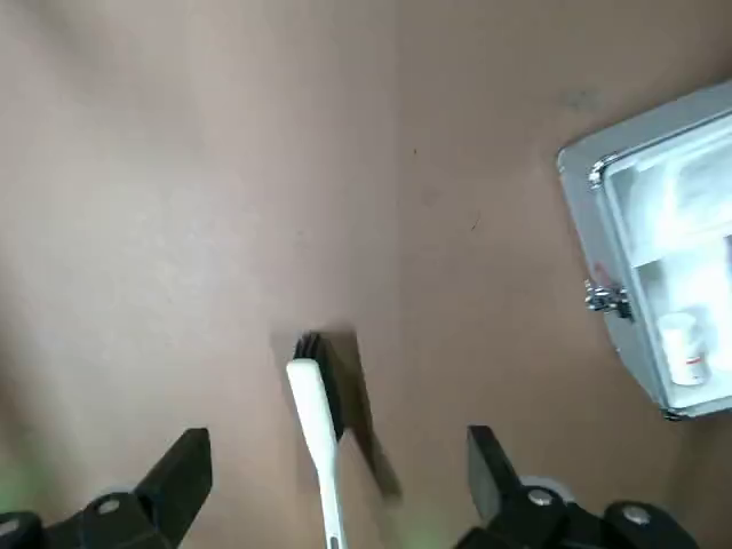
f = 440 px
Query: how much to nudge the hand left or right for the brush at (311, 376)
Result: left 5.6 cm
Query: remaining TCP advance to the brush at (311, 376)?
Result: 33.7 cm
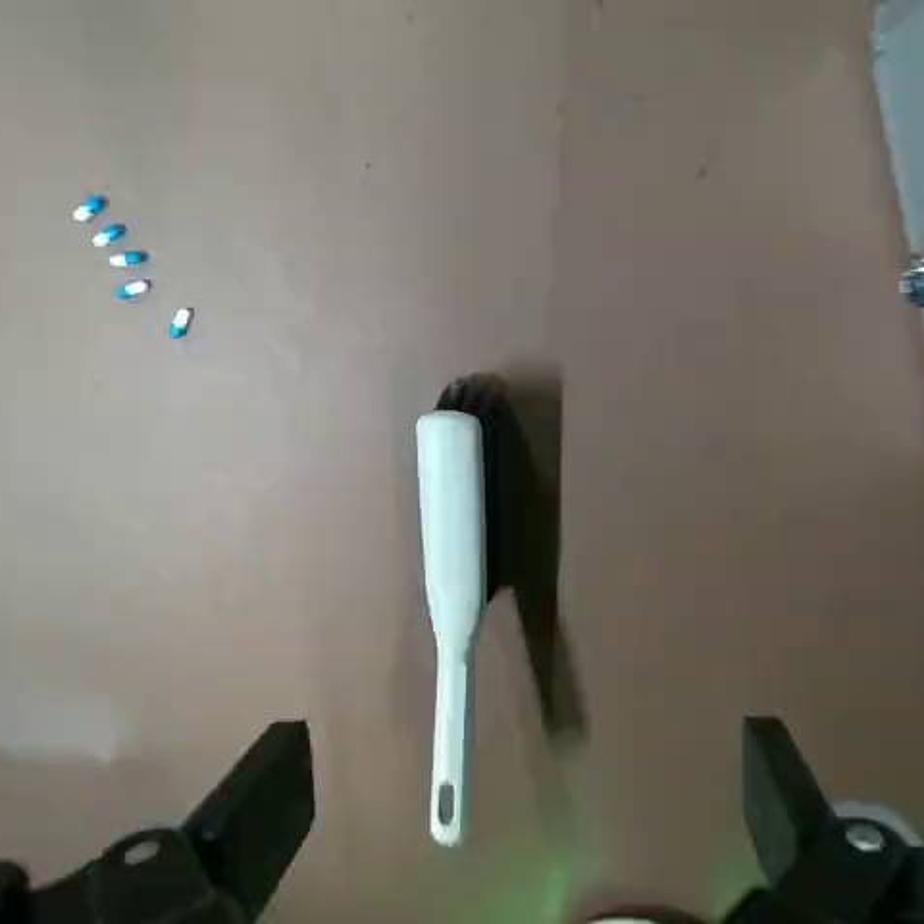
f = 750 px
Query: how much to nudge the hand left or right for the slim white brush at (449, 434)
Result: left 6.3 cm
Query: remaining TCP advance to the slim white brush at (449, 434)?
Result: 27.1 cm
